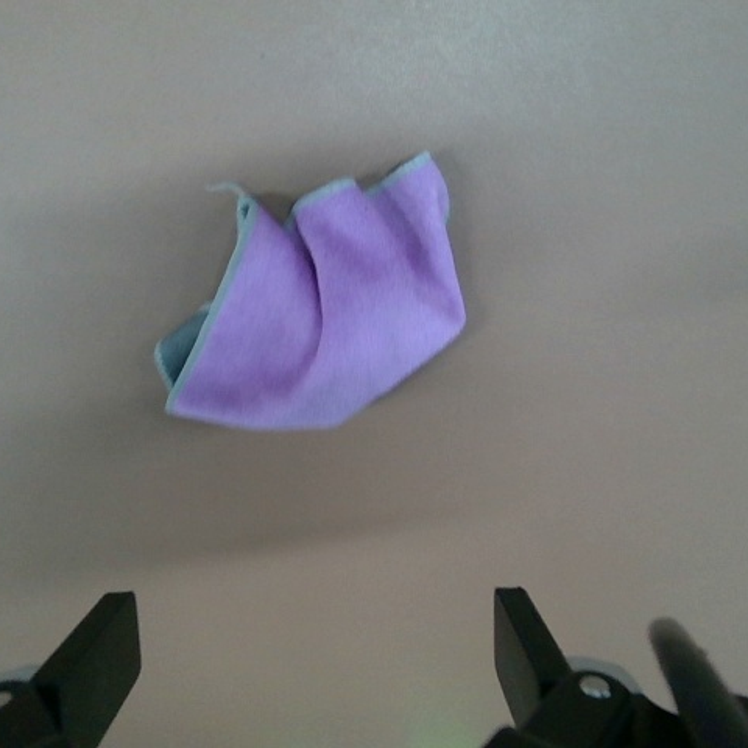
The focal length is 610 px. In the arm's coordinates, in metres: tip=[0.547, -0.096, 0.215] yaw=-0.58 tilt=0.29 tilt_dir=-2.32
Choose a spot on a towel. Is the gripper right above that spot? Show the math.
Towel: at (338, 296)
Where the gripper would land: (353, 341)
Error right in the image ≈ -0.008 m
Error up in the image ≈ 0.027 m
Image right, in the arm's axes = (cos(yaw), sin(yaw)) = (cos(-0.58), sin(-0.58)) = (0.836, -0.548)
Image up, in the arm's axes = (-sin(yaw), cos(yaw)) = (0.548, 0.836)
Move = error right × image right + error up × image up = -0.008 × (0.836, -0.548) + 0.027 × (0.548, 0.836) = (0.008, 0.027) m
New position = tip + move = (0.547, -0.096) + (0.008, 0.027) = (0.555, -0.069) m
Length of the move = √(0.008² + 0.027²) = 0.028 m
Lined up (within 0.02 m)? 0.028 ≥ 0.02, so no
